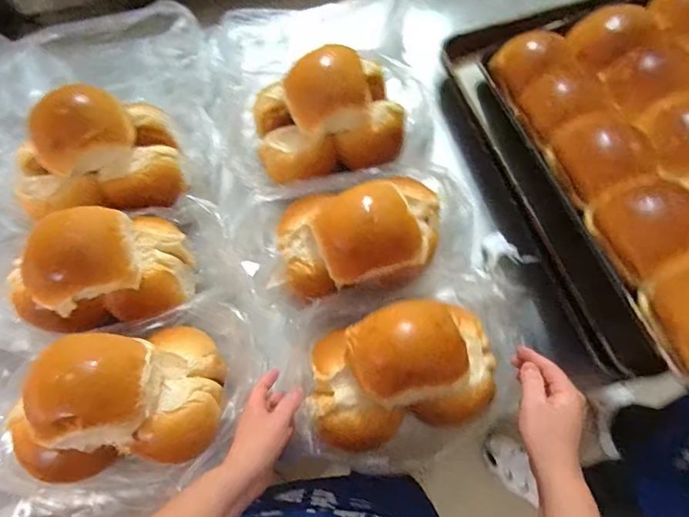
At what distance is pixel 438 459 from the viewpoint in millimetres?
1241

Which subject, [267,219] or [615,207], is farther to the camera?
[267,219]

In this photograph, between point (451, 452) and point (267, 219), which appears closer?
point (267, 219)

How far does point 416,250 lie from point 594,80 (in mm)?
391

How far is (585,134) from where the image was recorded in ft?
1.91

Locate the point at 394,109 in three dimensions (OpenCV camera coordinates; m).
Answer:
(0.076, -0.225, 0.665)

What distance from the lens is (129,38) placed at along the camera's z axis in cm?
81.4

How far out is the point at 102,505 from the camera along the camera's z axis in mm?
551

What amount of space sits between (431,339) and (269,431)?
0.672 ft

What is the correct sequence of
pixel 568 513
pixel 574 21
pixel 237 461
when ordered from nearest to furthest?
pixel 568 513 < pixel 237 461 < pixel 574 21

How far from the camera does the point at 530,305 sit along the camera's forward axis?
655 millimetres

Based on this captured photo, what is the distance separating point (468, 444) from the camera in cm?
126.1

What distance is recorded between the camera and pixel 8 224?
2.224ft

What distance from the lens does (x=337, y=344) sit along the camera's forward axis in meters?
0.54

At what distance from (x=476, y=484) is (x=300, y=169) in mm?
1054

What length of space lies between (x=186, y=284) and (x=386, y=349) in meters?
0.32

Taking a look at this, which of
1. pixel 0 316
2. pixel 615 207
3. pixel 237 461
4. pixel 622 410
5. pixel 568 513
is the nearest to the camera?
pixel 568 513

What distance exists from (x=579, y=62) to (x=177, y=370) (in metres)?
0.72

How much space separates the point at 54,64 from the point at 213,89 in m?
0.28

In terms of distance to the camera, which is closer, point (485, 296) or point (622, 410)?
point (485, 296)

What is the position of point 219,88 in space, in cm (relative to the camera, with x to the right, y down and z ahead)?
(-23.0, -31.2, 81.1)

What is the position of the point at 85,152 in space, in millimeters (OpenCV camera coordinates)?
(-349, -142, 594)

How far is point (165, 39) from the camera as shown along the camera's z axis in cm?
80.6
